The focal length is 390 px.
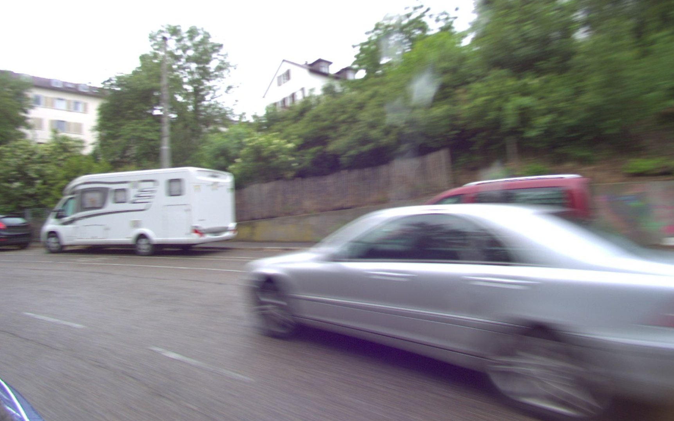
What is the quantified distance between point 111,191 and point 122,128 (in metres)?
27.4

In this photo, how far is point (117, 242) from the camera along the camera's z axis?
12.9 metres

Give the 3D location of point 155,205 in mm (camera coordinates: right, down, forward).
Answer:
(-5847, -161, 12399)

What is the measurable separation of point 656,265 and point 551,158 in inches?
445

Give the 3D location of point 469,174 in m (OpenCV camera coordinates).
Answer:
(4.84, -1.30, 14.47)

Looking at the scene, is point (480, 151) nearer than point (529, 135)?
No

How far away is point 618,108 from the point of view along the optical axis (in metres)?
10.9

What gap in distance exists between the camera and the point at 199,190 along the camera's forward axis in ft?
40.2

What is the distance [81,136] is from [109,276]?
50.9m

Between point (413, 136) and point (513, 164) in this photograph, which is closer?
point (513, 164)

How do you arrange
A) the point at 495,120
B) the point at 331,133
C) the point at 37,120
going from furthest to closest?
the point at 37,120 → the point at 331,133 → the point at 495,120

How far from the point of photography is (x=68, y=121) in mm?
49250

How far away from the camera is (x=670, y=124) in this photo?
1179 centimetres

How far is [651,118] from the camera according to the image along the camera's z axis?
34.3ft

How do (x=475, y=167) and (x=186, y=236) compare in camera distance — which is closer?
(x=186, y=236)

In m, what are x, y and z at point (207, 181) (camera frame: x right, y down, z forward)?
(-4.26, -0.94, 12.73)

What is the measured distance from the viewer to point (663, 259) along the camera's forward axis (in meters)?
2.25

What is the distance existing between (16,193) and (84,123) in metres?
38.1

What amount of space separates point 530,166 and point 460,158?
12.7 feet

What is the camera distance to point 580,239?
254 centimetres

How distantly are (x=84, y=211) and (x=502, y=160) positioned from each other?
577 inches

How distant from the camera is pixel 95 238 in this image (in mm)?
13153

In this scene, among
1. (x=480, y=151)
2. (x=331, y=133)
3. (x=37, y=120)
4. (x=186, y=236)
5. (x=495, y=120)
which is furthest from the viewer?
(x=37, y=120)
